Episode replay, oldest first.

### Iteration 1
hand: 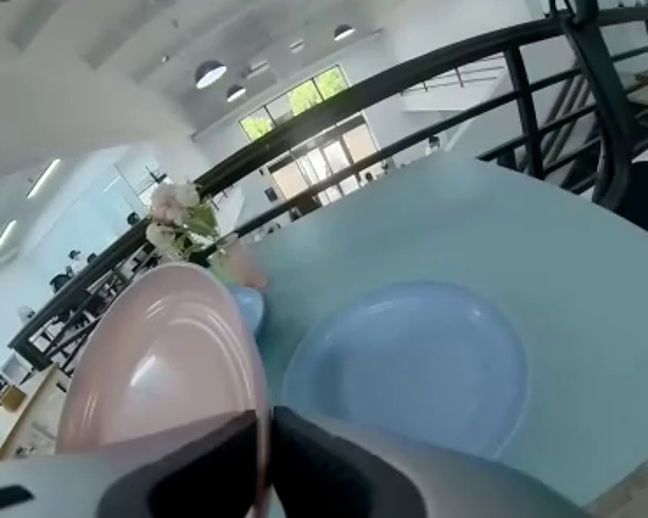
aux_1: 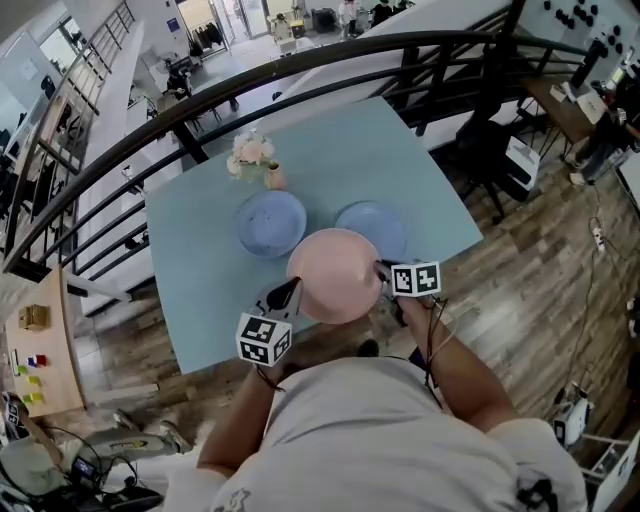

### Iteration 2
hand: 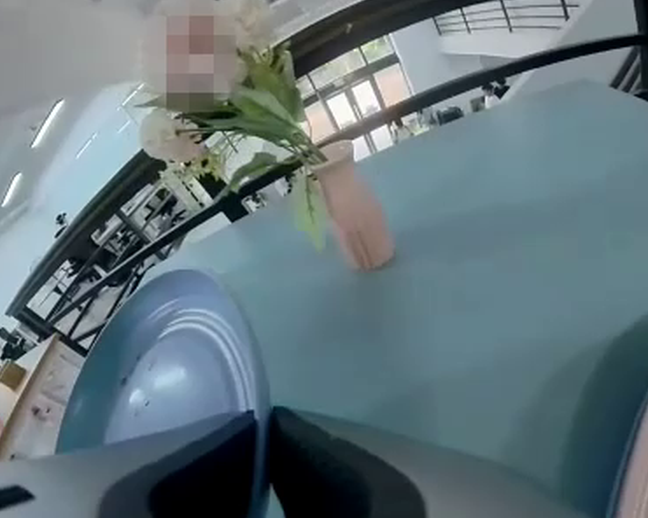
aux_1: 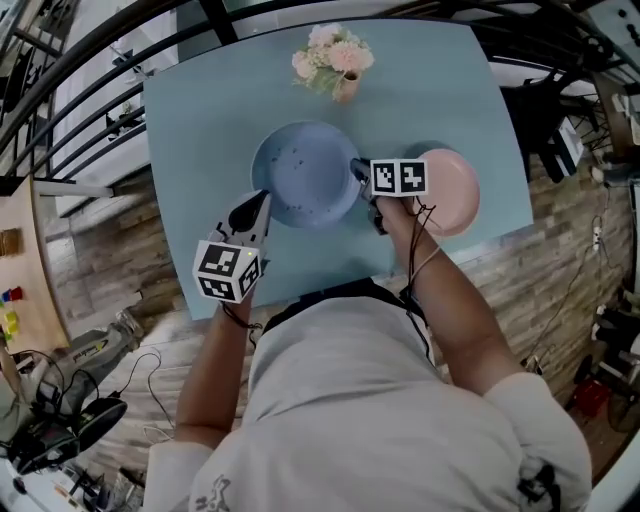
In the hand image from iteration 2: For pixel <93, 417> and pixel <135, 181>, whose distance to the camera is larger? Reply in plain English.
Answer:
Of pixel <93, 417> and pixel <135, 181>, the one sitting further away is pixel <135, 181>.
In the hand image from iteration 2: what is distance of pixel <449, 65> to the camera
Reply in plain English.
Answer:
The z-distance from the camera to pixel <449, 65> is 600.5 cm.
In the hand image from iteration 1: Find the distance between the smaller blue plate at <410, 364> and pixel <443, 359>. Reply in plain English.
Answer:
The straight-line distance between the smaller blue plate at <410, 364> and pixel <443, 359> is 3.7 cm.
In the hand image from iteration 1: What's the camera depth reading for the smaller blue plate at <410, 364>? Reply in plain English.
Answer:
Measured from the camera, the smaller blue plate at <410, 364> is 28.5 cm away.
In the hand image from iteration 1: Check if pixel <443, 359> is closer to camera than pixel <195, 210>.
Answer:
Yes
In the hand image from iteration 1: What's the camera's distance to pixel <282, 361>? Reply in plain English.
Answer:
The camera sees pixel <282, 361> at a depth of 36.5 cm.
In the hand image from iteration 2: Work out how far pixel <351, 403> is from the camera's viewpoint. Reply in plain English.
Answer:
In camera coordinates, pixel <351, 403> has a depth of 20.0 cm.
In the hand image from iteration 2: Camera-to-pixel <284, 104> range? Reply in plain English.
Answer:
The camera sees pixel <284, 104> at a depth of 20.2 cm.
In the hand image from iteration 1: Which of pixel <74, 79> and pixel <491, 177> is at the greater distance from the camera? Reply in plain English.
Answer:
Given pixel <74, 79> and pixel <491, 177>, the farther one from the lens is pixel <74, 79>.
